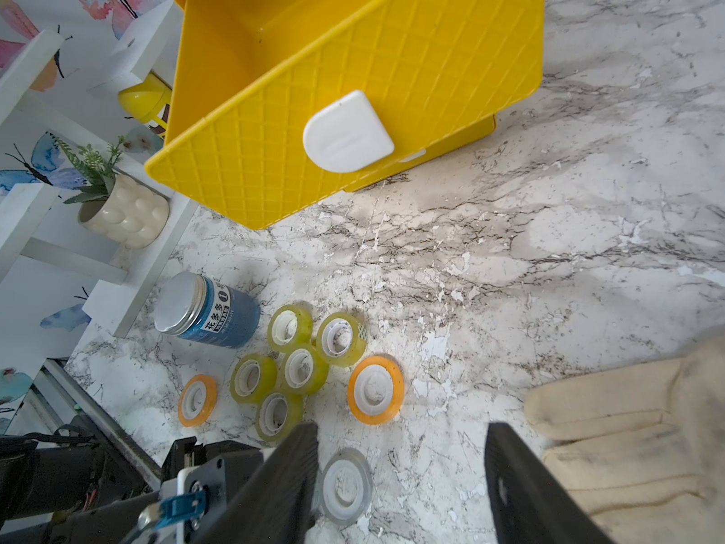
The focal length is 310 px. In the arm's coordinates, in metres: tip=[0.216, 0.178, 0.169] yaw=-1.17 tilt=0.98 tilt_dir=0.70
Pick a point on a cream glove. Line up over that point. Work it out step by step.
Cream glove: at (685, 424)
Spot straight below the gripper: (482, 436)
Error right in the picture: about 0.122 m
Error up in the picture: about 0.008 m
Picture right, in the arm's axes = (cos(yaw), sin(yaw)) = (cos(-1.17), sin(-1.17)) = (0.390, -0.921)
Picture up, in the arm's axes = (-sin(yaw), cos(yaw)) = (0.921, 0.390)
Move = error right * picture right + error up * picture up = 0.122 * (0.390, -0.921) + 0.008 * (0.921, 0.390) = (0.055, -0.109) m
New position = tip + move = (0.216, 0.178) + (0.055, -0.109) = (0.271, 0.069) m
Distance to move = sqrt(0.055^2 + (-0.109)^2) = 0.122 m
Lined up already (within 0.02 m)? 0.122 >= 0.02, so no
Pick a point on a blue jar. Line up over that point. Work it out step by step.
Blue jar: at (209, 308)
Spot straight below the gripper: (482, 436)
Error right in the picture: about -0.252 m
Error up in the picture: about 0.107 m
Picture right, in the arm's axes = (cos(yaw), sin(yaw)) = (cos(-1.17), sin(-1.17)) = (0.390, -0.921)
Picture up, in the arm's axes = (-sin(yaw), cos(yaw)) = (0.921, 0.390)
Move = error right * picture right + error up * picture up = -0.252 * (0.390, -0.921) + 0.107 * (0.921, 0.390) = (0.000, 0.274) m
New position = tip + move = (0.216, 0.178) + (0.000, 0.274) = (0.216, 0.452) m
Distance to move = sqrt(0.000^2 + 0.274^2) = 0.274 m
Lined up already (within 0.02 m)? 0.274 >= 0.02, so no
